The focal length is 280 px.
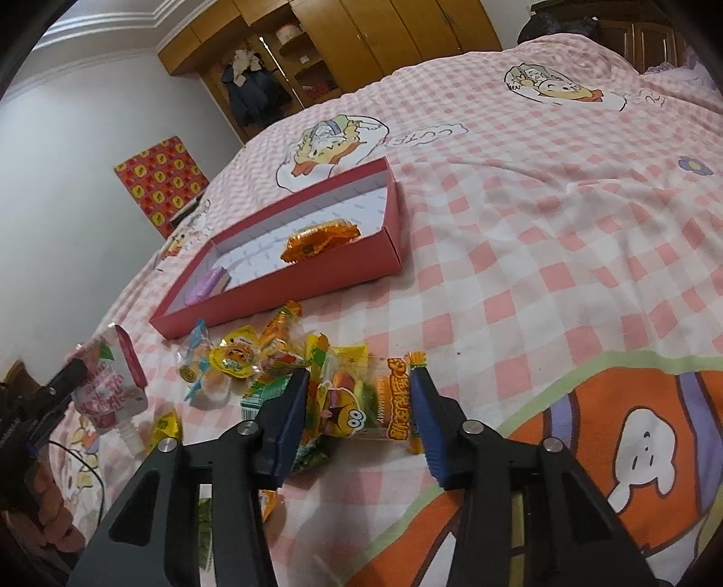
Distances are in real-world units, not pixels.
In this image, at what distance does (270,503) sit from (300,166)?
22.30 inches

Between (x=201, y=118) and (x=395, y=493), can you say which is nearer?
(x=395, y=493)

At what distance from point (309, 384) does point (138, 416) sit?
9.32 inches

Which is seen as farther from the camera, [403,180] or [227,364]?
[403,180]

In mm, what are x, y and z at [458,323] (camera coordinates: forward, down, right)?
(132, 10, 48)

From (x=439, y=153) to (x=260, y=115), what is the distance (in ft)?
10.242

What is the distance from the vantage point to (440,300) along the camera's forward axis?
14.8 cm

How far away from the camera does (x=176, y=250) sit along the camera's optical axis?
2.164ft

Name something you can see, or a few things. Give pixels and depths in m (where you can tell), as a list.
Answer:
- pouch (111, 389)
- clear burger gummy pack (357, 407)
- red box (289, 289): 0.189 m

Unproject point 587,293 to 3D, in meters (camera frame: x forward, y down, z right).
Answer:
(0.098, -0.005, 0.105)

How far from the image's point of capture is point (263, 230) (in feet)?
1.143

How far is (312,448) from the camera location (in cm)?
11.2

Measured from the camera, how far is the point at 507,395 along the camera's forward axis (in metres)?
0.096

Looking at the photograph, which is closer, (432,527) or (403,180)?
(432,527)

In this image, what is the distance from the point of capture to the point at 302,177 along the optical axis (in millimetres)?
491

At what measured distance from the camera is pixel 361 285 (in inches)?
7.32

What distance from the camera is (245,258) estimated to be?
1.029 feet

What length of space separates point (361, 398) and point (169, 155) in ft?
9.017
